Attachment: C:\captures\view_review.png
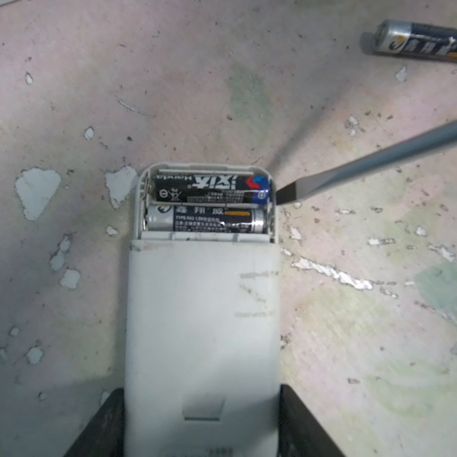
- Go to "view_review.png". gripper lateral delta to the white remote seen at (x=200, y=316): 0.1 cm right
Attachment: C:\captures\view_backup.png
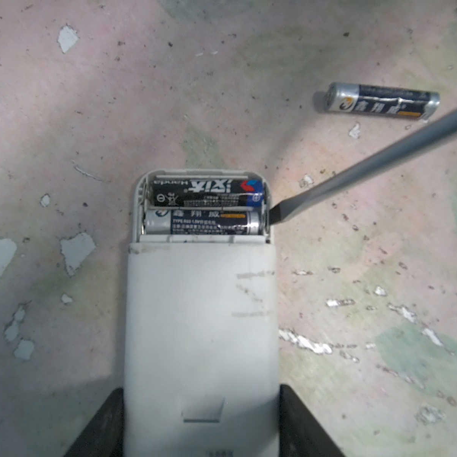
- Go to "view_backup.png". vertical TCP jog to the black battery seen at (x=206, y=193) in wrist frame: 6.2 cm up
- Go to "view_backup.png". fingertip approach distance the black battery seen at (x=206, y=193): 3.3 cm
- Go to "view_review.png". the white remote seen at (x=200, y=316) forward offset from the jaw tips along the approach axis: 0.6 cm
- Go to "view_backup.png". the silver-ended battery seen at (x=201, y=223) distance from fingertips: 5.9 cm
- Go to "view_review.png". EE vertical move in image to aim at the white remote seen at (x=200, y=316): Up
